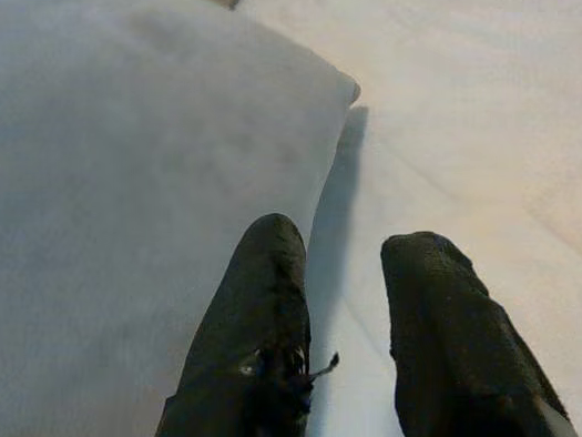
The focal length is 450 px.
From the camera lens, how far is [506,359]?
0.060 metres

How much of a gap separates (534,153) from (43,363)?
0.274 metres

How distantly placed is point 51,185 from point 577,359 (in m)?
0.228

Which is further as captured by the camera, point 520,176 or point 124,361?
point 520,176

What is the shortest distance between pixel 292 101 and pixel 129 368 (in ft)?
0.590

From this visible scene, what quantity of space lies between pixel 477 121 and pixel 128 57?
0.752 feet

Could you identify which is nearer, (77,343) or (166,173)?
(77,343)

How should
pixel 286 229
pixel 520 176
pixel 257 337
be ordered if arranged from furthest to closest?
pixel 520 176 → pixel 286 229 → pixel 257 337

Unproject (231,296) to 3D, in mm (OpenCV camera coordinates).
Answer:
(-9, 12, 72)

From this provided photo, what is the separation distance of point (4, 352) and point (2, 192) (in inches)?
2.26

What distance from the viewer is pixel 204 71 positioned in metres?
0.238

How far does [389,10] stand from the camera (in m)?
0.464

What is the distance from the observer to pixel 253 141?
0.242 metres

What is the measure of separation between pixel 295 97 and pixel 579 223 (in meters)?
0.175

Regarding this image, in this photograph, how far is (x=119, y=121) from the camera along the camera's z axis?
19.8cm

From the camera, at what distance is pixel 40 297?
0.513 feet

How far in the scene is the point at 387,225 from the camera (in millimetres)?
286

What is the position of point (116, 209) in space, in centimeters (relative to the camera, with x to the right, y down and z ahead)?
(-7.0, -0.4, 18.6)

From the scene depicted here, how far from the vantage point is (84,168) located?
0.186m

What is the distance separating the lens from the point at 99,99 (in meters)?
0.197

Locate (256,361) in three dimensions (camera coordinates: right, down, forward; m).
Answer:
(-0.005, 0.019, 0.062)

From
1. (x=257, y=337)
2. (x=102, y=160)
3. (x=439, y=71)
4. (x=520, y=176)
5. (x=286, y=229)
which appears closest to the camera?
(x=257, y=337)

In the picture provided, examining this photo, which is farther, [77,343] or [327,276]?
[327,276]
